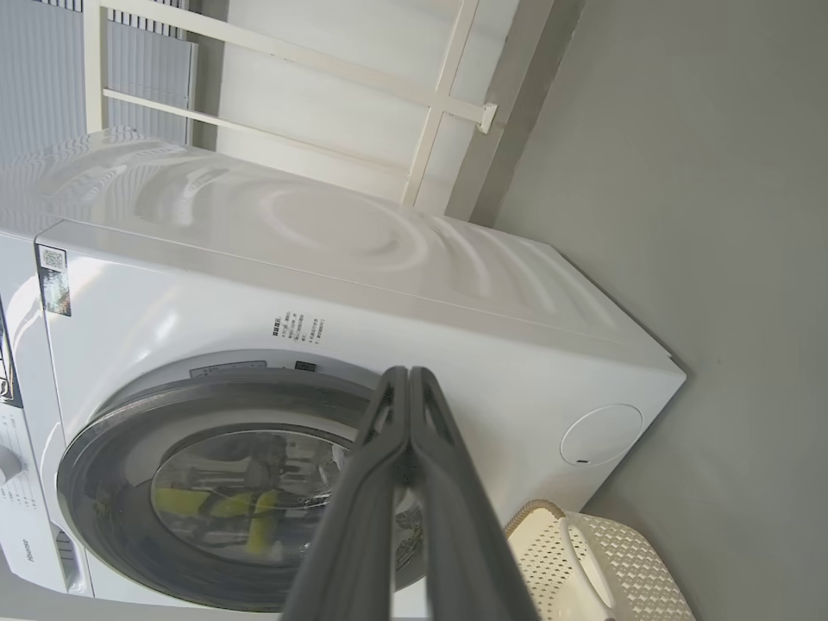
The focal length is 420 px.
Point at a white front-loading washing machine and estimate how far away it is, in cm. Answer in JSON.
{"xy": [178, 296], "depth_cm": 35.1}
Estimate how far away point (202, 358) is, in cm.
37.8
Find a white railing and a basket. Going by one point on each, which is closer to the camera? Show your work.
White railing: at (435, 97), depth ~ 95.0 cm
Basket: at (608, 559), depth ~ 41.4 cm
Comparison: 41.4 < 95.0
Closer to the camera: basket
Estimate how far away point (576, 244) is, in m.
0.723
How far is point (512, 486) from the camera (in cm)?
51.7
